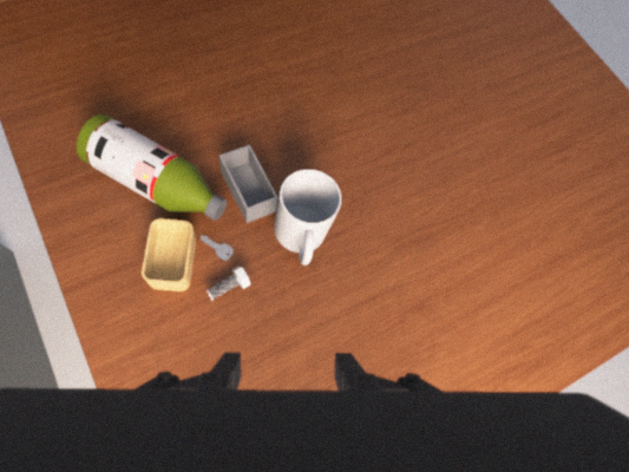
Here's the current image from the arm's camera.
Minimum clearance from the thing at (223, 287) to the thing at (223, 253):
0.02 metres
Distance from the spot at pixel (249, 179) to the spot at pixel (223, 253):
0.12 metres
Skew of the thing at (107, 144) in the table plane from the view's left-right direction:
28°
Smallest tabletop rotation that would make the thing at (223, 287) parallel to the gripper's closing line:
33°
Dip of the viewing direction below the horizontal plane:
64°
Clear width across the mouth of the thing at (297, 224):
0.07 metres
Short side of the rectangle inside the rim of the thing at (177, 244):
0.05 metres
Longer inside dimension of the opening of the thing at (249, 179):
0.08 metres
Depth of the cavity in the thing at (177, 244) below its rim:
0.03 metres
